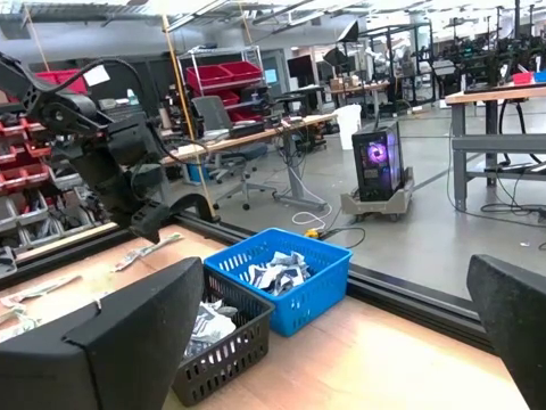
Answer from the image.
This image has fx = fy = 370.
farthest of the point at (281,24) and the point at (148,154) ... point at (281,24)
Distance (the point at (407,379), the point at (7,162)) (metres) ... 2.57
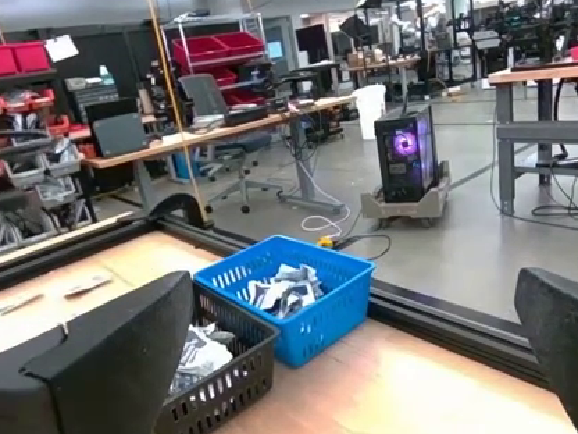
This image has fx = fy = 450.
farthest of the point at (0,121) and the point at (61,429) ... point at (0,121)
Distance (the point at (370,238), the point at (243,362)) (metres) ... 2.07
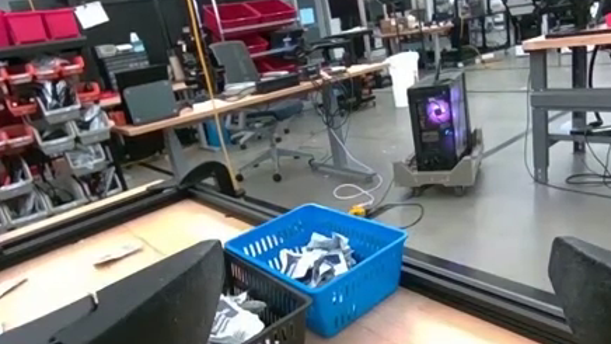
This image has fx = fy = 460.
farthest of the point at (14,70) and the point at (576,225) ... point at (14,70)
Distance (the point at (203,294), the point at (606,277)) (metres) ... 0.08
